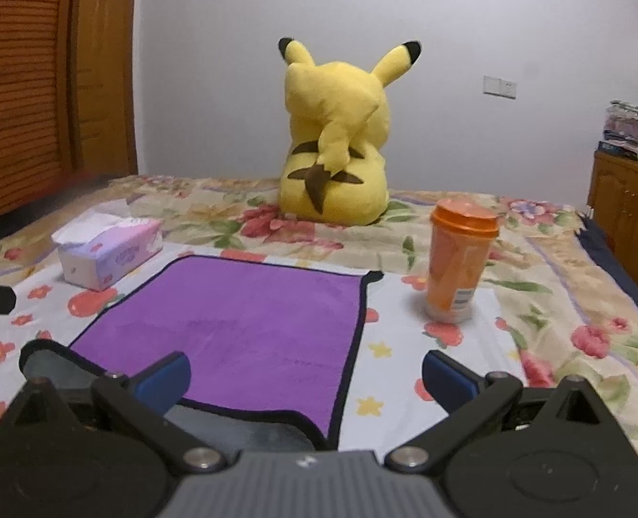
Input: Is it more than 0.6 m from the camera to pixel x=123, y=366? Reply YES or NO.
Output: NO
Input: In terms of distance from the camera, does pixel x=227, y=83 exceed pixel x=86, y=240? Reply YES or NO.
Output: YES
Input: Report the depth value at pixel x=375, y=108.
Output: 0.65 m
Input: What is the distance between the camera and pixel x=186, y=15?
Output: 1.48 m
